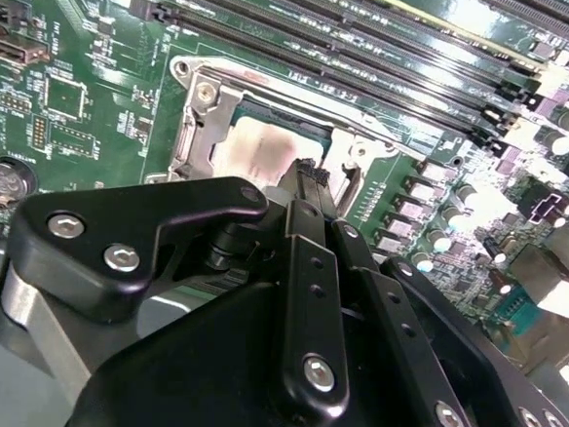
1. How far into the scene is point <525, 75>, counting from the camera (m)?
Close to 0.148 m.
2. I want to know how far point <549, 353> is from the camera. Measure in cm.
Roughly 19.6 cm.
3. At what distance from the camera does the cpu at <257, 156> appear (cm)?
Somewhere near 16.5 cm.
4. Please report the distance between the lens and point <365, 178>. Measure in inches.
Looks like 7.0 in.
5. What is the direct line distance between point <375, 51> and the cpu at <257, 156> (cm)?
About 6.3 cm.
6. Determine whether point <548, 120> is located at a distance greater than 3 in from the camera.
yes
